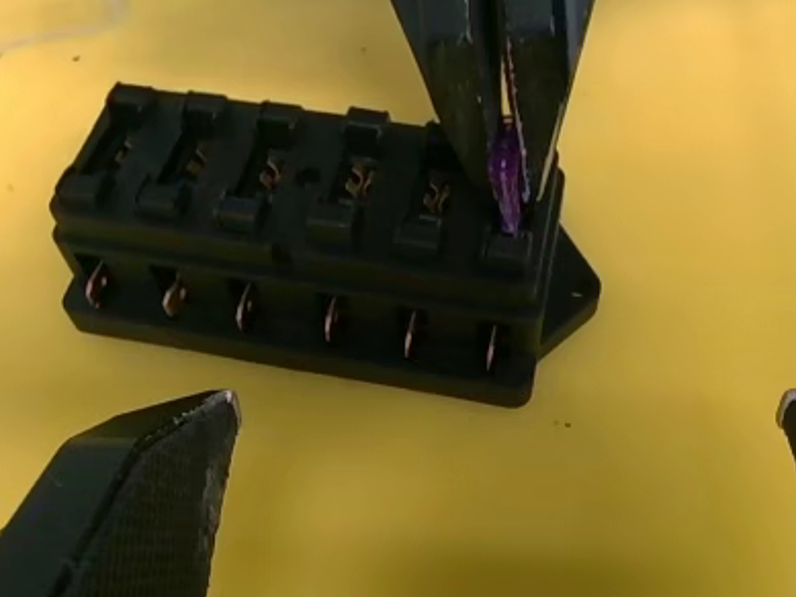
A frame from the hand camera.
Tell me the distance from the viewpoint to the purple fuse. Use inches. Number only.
4.9

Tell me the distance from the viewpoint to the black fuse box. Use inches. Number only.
5.4

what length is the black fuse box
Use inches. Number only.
3.9

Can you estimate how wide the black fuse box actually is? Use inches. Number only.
1.9

